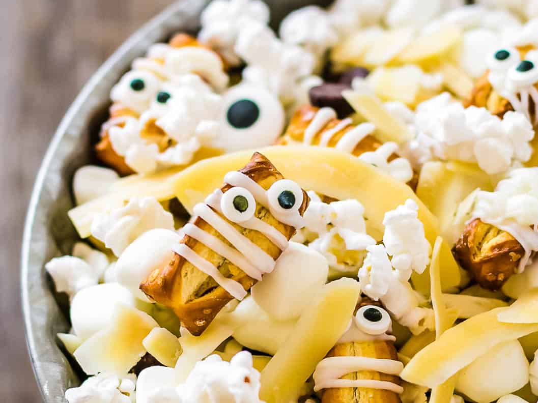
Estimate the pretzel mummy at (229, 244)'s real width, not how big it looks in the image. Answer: approx. 0.6 inches
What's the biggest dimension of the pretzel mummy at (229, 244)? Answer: approx. 1.1 inches
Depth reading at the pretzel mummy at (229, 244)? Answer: approx. 9.1 inches
